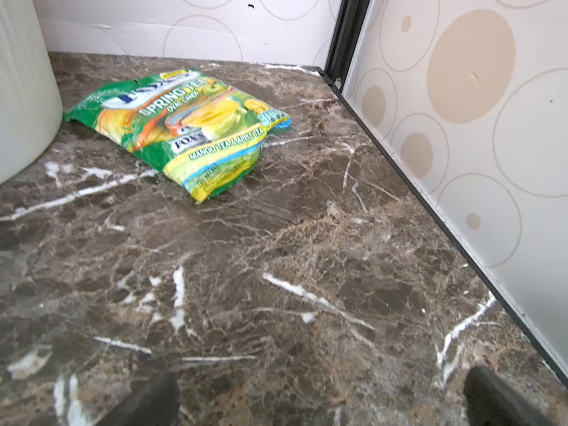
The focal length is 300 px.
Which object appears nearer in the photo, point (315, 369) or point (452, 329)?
point (315, 369)

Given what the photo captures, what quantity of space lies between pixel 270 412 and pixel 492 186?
0.960ft

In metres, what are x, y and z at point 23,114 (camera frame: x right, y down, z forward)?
(-0.171, -0.061, 0.222)

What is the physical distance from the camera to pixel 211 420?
0.15 meters

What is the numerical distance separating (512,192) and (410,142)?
14.6 centimetres

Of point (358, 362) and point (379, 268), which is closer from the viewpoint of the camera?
point (358, 362)

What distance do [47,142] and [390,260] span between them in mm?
280

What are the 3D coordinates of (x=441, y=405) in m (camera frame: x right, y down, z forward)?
(0.098, 0.111, 0.171)

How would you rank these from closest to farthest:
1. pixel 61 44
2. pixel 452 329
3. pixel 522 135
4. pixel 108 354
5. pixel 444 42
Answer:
pixel 108 354, pixel 452 329, pixel 522 135, pixel 444 42, pixel 61 44

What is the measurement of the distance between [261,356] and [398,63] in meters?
0.38

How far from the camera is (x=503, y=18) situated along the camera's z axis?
257 mm

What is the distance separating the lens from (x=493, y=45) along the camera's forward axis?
10.64 inches

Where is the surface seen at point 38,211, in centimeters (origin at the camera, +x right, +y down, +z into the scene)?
(-15.9, -0.1, 21.8)

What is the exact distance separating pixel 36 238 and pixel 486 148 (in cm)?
38.5

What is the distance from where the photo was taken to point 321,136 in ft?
1.09

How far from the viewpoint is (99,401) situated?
0.509ft

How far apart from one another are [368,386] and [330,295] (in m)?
0.06

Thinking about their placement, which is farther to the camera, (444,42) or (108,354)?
(444,42)

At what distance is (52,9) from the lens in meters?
0.36

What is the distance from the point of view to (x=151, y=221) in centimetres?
22.6

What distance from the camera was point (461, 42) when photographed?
0.30 m

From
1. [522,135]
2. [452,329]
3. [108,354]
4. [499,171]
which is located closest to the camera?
[108,354]

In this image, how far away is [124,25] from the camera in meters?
0.38
